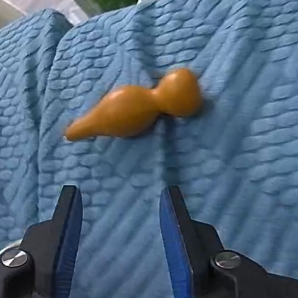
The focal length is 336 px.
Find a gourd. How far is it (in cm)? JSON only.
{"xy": [134, 106], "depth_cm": 18.9}
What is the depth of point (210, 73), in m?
0.199
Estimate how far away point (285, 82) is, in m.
0.176
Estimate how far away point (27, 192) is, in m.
0.225
